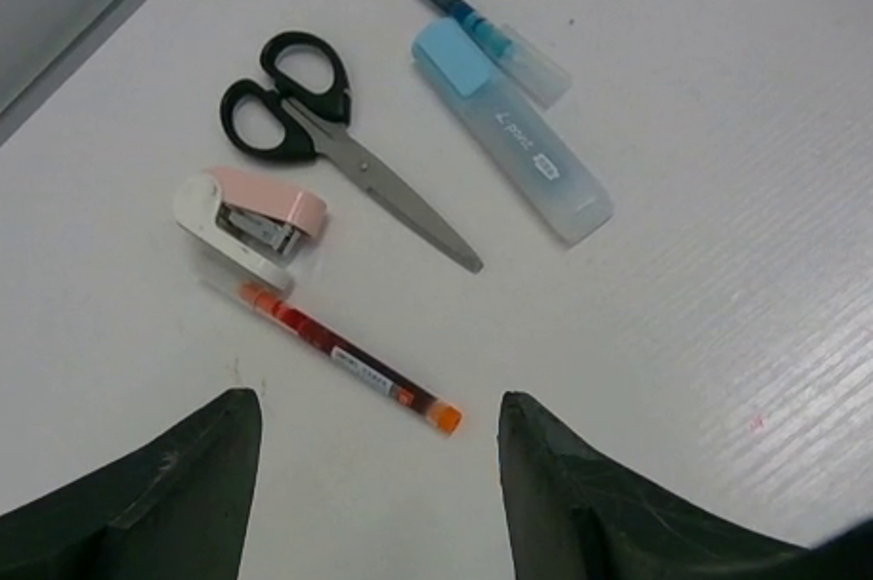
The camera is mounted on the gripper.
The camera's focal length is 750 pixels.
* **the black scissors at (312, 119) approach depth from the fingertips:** 20.5 centimeters
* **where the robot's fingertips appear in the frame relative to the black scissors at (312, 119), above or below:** below
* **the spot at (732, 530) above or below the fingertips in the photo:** below
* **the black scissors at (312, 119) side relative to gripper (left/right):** left
